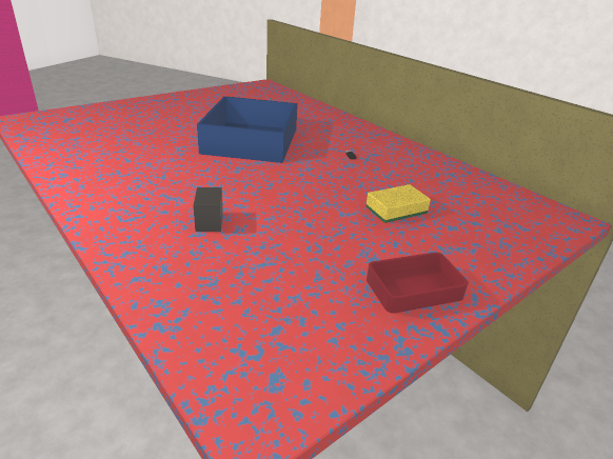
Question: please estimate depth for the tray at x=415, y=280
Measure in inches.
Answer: 30.1 inches

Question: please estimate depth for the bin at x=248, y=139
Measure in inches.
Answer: 43.6 inches

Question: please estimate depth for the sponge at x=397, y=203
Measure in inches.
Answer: 36.1 inches

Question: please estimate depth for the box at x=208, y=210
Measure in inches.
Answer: 32.7 inches

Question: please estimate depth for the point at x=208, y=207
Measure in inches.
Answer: 32.6 inches

